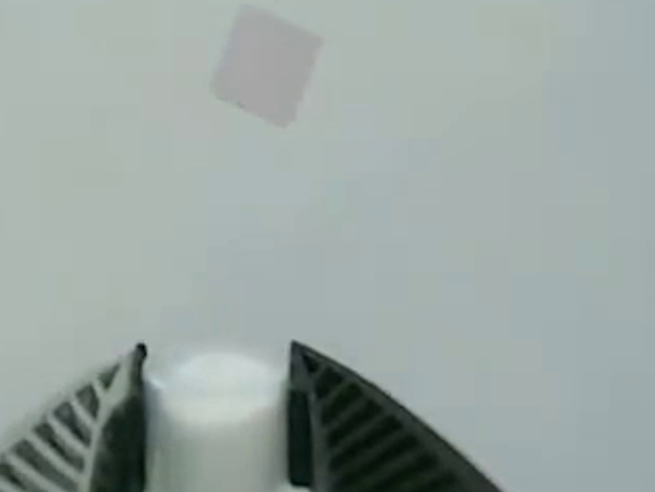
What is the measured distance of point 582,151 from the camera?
0.61 meters

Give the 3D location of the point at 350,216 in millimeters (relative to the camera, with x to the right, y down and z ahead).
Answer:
(14, -18, 570)

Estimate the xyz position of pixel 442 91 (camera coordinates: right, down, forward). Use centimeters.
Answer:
(6.9, -9.3, 56.6)

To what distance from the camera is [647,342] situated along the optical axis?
66.5cm

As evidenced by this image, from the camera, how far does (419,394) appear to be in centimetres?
60.0

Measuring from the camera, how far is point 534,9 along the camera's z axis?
1.865 ft

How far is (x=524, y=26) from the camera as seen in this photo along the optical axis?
570 mm

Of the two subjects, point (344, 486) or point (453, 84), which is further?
point (453, 84)

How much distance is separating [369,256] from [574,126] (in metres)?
0.15

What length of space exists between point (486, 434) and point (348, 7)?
28.7cm

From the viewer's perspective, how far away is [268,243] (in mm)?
554

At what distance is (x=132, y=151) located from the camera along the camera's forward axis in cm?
51.3

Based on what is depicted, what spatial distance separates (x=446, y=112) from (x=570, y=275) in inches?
5.72

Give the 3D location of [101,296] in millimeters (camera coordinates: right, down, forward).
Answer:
(-127, 28, 524)

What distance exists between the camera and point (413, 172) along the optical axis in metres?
0.57

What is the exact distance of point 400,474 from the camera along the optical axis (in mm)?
102

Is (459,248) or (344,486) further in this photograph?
(459,248)

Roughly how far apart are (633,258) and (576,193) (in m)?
0.07

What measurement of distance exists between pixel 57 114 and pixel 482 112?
25.3 cm

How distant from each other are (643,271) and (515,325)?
0.10 metres

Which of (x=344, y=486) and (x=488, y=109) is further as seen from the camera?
(x=488, y=109)
